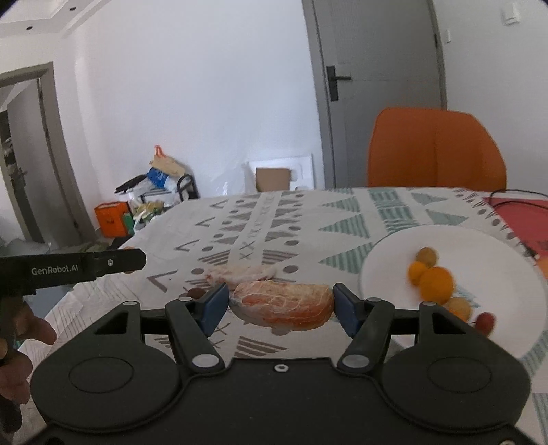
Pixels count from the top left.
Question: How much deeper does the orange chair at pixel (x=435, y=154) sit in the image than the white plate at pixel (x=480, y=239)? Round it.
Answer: 42 cm

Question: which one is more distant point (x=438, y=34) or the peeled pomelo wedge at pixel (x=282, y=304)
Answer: point (x=438, y=34)

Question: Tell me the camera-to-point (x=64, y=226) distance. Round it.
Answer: 207 cm

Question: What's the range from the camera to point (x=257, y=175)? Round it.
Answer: 174 cm

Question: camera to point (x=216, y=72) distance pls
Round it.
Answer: 149 cm

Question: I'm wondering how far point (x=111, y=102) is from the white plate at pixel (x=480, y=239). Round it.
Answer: 253 cm

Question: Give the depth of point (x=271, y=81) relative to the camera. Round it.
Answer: 147 cm

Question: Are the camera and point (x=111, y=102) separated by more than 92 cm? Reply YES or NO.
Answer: YES

